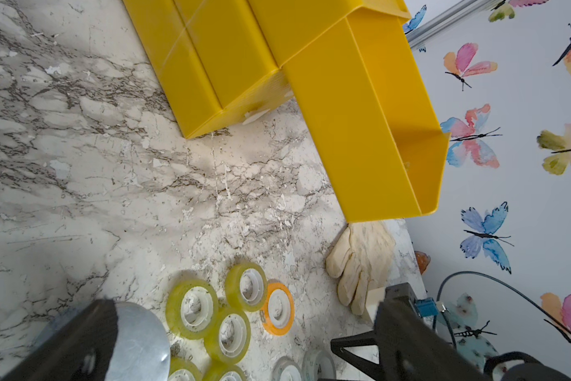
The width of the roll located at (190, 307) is 49 millimeters.
